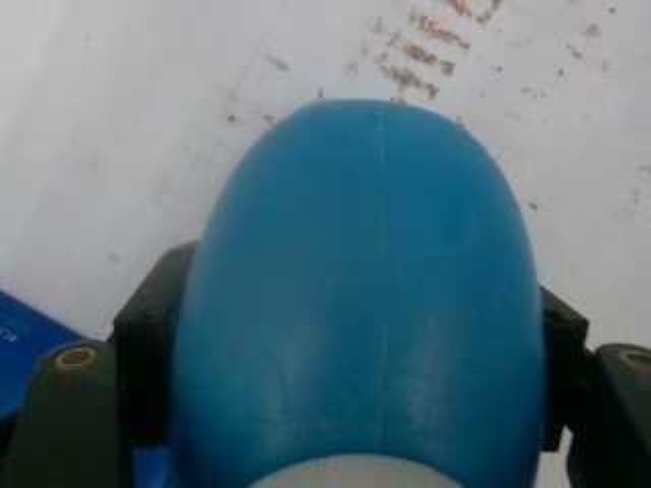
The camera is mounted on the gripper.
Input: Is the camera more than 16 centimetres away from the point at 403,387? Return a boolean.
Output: false
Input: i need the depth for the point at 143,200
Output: about 21.3 centimetres
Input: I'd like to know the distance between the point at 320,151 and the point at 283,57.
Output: about 13.2 centimetres
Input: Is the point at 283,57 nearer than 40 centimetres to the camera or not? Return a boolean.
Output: true
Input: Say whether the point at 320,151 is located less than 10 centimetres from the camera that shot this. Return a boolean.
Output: true
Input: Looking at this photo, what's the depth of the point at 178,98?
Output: about 19.9 centimetres
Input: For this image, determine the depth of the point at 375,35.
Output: about 19.5 centimetres
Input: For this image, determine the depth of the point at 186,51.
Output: about 19.3 centimetres
